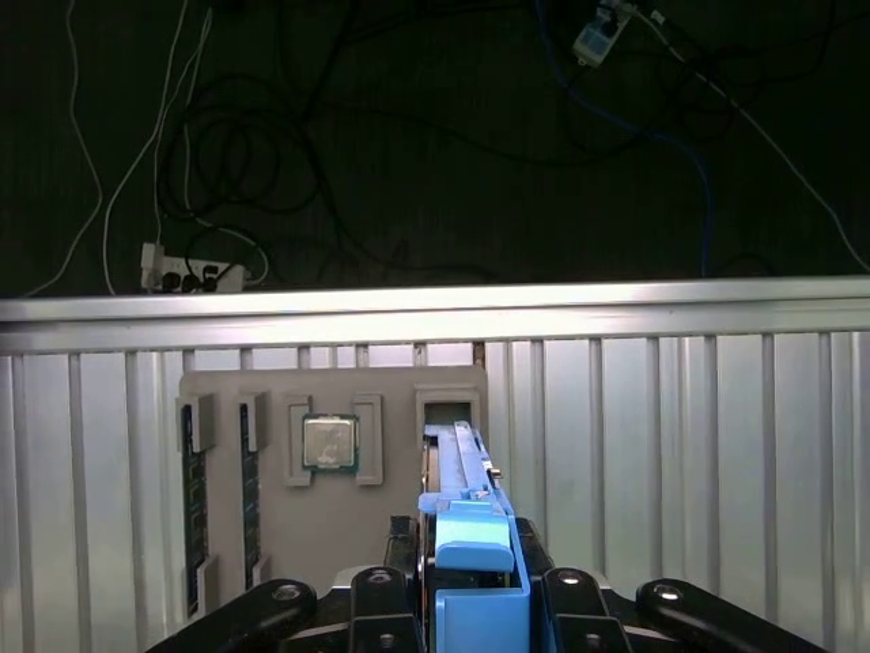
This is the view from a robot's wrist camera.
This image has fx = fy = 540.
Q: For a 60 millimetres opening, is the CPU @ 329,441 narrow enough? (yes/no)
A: Yes.
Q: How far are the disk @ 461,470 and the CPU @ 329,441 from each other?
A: ~180 millimetres.
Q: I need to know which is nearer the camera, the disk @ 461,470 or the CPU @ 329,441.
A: The disk.
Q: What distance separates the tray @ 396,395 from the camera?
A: ~355 millimetres.
